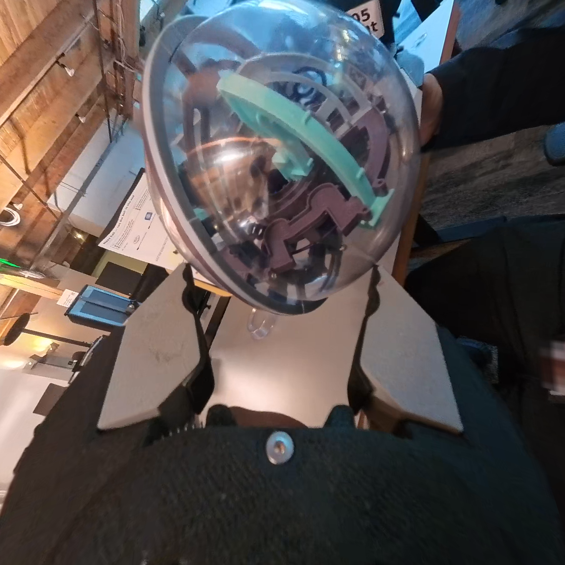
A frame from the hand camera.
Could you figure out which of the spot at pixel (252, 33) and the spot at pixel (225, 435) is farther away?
The spot at pixel (252, 33).
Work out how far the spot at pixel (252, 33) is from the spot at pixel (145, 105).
5.5 cm.
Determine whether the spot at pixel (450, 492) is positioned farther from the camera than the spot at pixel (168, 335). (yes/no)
No.
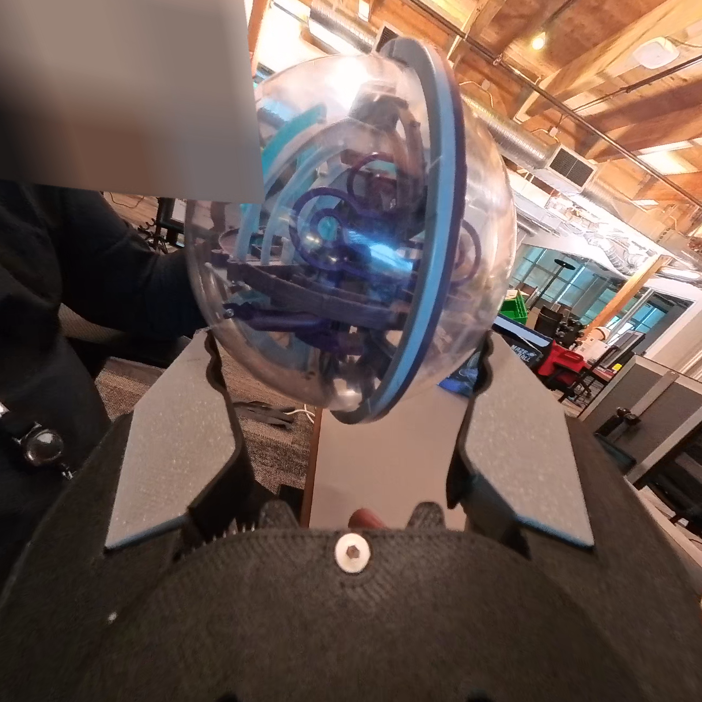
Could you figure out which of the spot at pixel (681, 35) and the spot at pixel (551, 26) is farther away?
The spot at pixel (551, 26).
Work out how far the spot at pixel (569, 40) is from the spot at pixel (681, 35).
140.3 cm.
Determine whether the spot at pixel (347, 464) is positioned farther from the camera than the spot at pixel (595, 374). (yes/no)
No.
